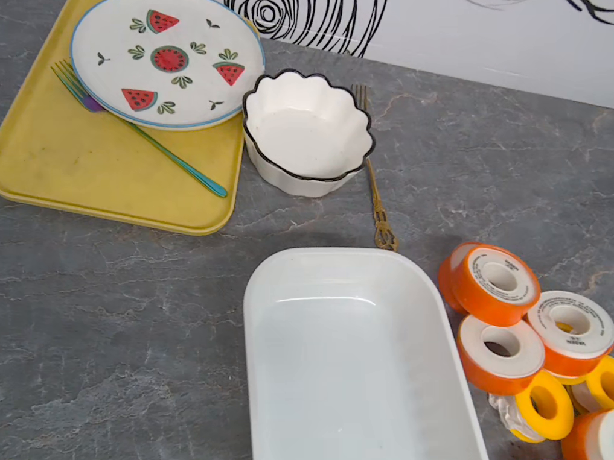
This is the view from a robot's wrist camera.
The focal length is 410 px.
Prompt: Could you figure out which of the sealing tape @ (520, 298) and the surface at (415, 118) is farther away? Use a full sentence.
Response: Comparing the sealing tape @ (520, 298) with the surface at (415, 118), the object at greater depth is the surface at (415, 118).

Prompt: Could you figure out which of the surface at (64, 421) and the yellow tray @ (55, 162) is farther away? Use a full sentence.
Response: Comparing the surface at (64, 421) with the yellow tray @ (55, 162), the object at greater depth is the yellow tray @ (55, 162).

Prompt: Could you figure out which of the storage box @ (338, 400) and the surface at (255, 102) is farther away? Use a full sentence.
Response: Comparing the storage box @ (338, 400) with the surface at (255, 102), the object at greater depth is the surface at (255, 102).

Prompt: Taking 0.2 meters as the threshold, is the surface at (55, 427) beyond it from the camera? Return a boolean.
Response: true

